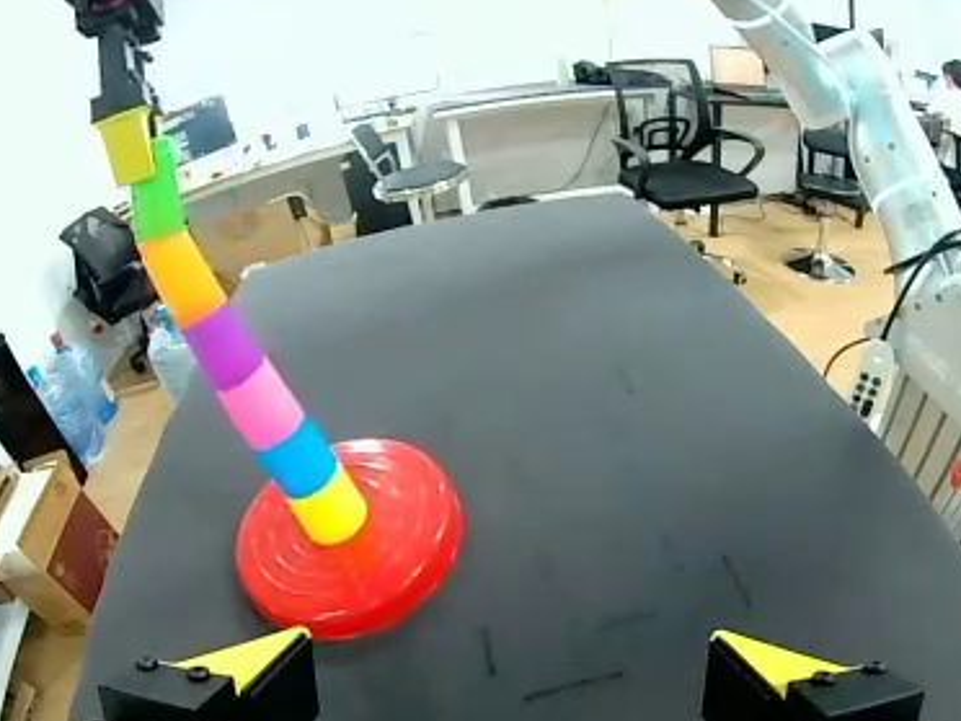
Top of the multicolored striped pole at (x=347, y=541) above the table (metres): 0.29
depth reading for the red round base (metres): 0.35
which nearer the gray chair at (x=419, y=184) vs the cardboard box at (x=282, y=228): gray chair
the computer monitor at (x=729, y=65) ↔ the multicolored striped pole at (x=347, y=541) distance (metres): 3.05
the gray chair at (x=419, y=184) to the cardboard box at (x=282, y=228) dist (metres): 0.86
